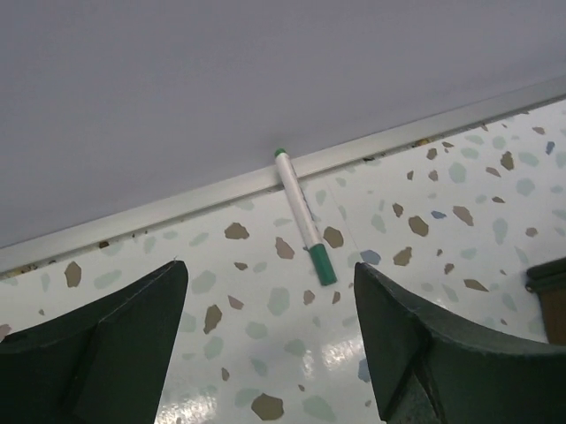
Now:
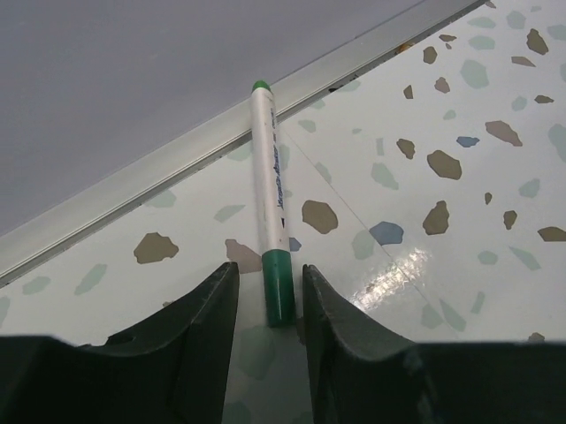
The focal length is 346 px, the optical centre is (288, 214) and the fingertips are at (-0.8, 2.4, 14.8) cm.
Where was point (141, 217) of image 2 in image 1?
[231, 212]
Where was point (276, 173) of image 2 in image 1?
[309, 207]
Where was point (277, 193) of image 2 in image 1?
[312, 218]
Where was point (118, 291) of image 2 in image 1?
[212, 250]
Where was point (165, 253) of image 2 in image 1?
[241, 236]
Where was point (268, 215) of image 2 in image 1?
[309, 227]
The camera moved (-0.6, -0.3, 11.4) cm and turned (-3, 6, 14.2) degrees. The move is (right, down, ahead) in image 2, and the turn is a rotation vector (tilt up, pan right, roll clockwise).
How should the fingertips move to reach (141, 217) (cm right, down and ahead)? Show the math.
Same point in image 1: (231, 212)
Lens distortion: small
Without the rotation = (231, 212) rotated by (3, -6, -14.2) degrees = (192, 213)
Shift in x = 192 - 141 = 51 px
Pixels from centre = 192 - 288 = -96 px
Depth = (focal length · move right - pixels from centre · move ahead) / shift = (346 · (-0.6) - (-96) · 11.4) / 51 = (-207.6 - (-1094.4)) / 51 = 886.8 / 51 = 17.4 cm
Right of the camera = (x - centre x) · depth / focal length = (141 - 288) · 17.4 / 346 = -7.4 cm
Down from the camera = (y - centre y) · depth / focal length = (217 - 214) · 17.4 / 346 = 0.2 cm
Offset = (right, down, depth) - fingertips = (-7.4, 0.2, 17.4) - (-0.8, 2.4, 14.8) = (-6.6, -2.2, 2.6) cm
If I closed now, would that point be between the fingertips? no
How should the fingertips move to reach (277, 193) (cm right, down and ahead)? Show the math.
Same point in image 1: (312, 218)
Lens distortion: small
Without the rotation = (312, 218) rotated by (3, -6, -14.2) degrees = (274, 199)
Shift in y = 199 - 193 = 6 px, too small to triangulate
Depth by eye ≈ 16.1 cm
Right of the camera = (x - centre x) · depth / focal length = (277 - 288) · 16.1 / 346 = -0.5 cm
Down from the camera = (y - centre y) · depth / focal length = (193 - 214) · 16.1 / 346 = -1.0 cm
Offset = (right, down, depth) - fingertips = (-0.5, -1.0, 16.1) - (-0.8, 2.4, 14.8) = (0.3, -3.4, 1.3) cm
If I closed now, would that point be between the fingertips? no
